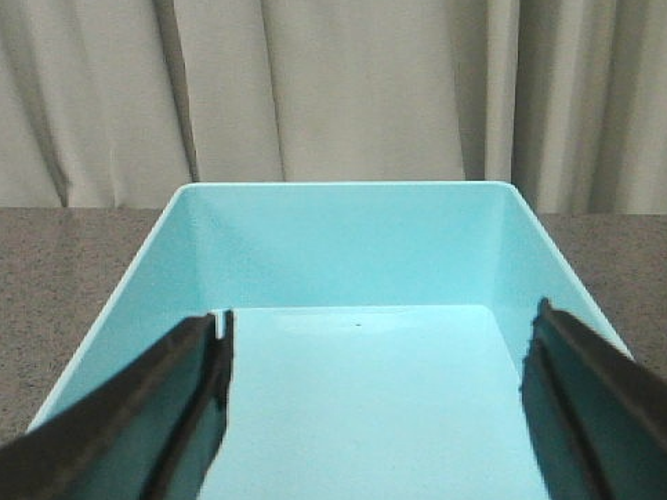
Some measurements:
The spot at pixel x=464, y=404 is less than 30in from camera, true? yep
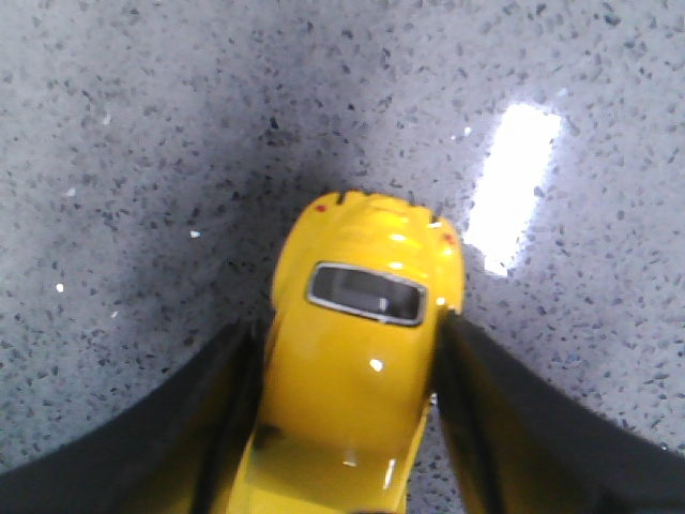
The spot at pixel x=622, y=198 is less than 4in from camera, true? nope
